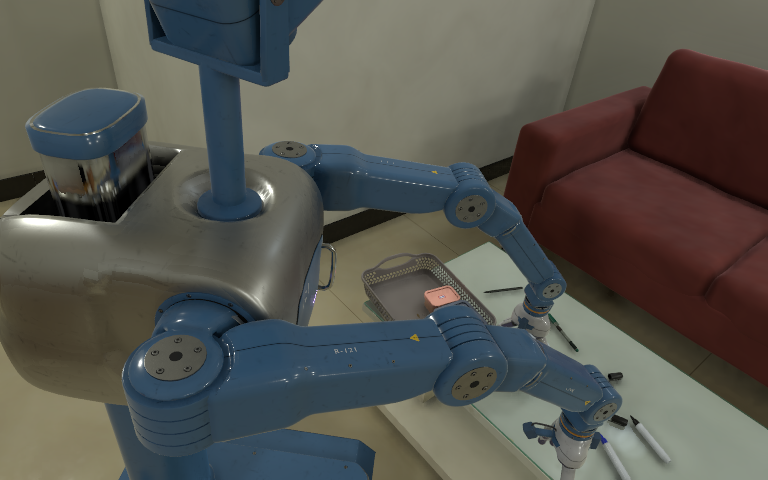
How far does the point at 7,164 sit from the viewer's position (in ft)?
7.85

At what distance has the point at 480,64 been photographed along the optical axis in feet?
8.03

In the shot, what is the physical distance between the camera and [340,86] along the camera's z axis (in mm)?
1998

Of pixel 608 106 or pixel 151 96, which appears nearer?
pixel 151 96

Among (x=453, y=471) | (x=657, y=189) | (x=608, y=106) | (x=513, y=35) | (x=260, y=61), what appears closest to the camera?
(x=260, y=61)

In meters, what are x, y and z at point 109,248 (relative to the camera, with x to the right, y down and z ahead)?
(-0.297, 0.009, 0.579)

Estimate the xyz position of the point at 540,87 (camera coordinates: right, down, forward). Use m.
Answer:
(0.836, -0.815, 2.856)

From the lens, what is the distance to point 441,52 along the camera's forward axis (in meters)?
2.25

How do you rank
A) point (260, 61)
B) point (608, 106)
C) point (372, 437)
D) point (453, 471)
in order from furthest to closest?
1. point (608, 106)
2. point (372, 437)
3. point (453, 471)
4. point (260, 61)

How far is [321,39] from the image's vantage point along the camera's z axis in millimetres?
1842

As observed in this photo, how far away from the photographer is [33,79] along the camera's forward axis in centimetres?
229.1

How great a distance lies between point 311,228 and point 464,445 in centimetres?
106.0

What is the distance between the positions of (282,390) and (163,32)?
405 millimetres

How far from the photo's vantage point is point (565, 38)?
277.3 cm

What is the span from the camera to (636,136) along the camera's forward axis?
2.35 m

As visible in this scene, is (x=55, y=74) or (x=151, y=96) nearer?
(x=151, y=96)

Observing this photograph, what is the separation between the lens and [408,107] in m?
2.29

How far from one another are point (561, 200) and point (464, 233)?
1.912 ft

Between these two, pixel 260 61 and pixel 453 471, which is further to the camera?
pixel 453 471

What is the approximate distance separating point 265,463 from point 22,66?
2.02 meters

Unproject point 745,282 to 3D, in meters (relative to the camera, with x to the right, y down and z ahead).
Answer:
(1.138, 0.134, 1.683)

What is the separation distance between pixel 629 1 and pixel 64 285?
2.87 meters

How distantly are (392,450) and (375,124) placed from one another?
1.27 m
